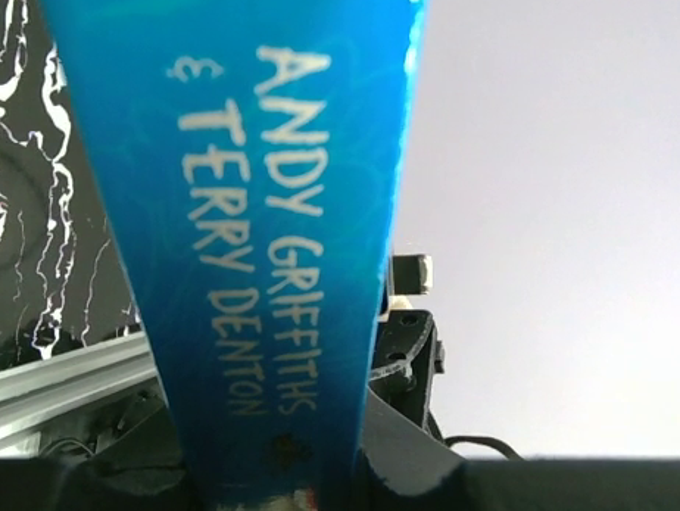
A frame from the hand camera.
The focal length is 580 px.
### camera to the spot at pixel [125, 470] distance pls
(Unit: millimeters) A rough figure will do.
70 millimeters

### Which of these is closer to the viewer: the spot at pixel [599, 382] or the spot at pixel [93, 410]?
The spot at pixel [93, 410]

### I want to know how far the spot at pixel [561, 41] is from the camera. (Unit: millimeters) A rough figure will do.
640 millimeters

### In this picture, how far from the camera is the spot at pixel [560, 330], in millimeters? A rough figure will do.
665 millimeters

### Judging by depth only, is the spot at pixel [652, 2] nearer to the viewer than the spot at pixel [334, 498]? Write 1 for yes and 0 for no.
0

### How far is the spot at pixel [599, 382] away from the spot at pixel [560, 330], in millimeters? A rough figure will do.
72 millimeters

